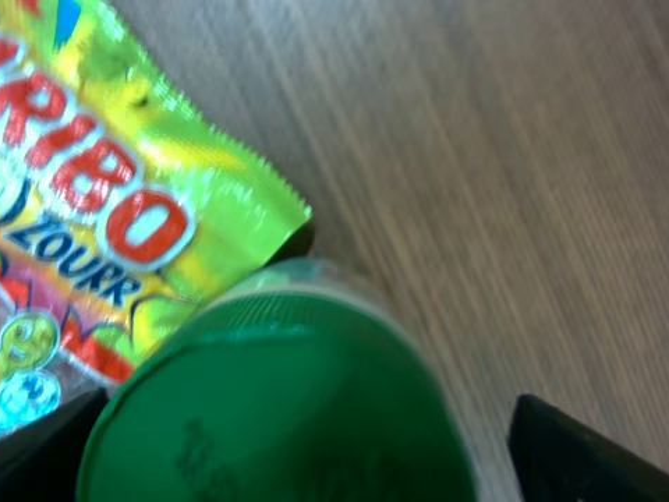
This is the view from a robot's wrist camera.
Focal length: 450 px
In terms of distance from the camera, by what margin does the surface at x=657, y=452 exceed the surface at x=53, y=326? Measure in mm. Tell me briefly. 27 mm behind.
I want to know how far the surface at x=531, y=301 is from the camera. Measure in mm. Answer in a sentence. Its depth is about 152 mm.
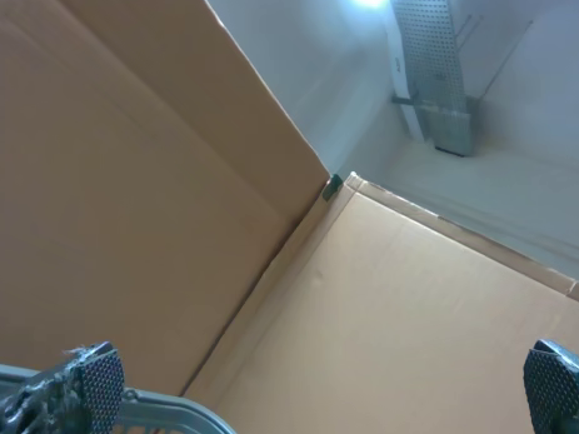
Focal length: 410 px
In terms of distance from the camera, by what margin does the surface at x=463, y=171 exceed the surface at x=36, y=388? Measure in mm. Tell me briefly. 2722 mm behind.
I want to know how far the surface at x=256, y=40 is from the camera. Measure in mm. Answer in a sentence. Its depth is about 2286 mm.
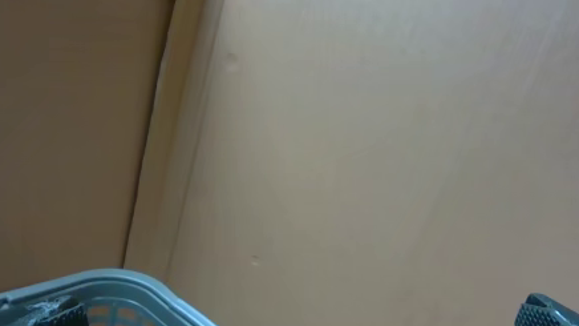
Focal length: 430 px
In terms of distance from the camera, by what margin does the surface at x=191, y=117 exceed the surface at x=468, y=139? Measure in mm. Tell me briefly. 216 mm behind.
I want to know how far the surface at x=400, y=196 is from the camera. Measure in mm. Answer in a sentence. Its depth is about 605 mm.
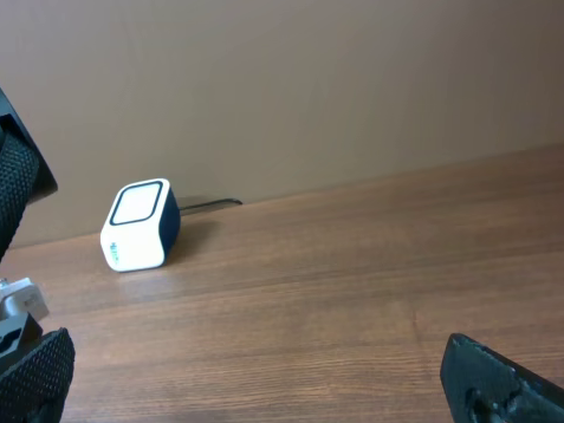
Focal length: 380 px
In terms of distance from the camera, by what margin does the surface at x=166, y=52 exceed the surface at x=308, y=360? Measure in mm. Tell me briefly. 214 mm behind.
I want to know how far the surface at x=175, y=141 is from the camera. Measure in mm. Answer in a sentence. Its depth is about 598 mm.
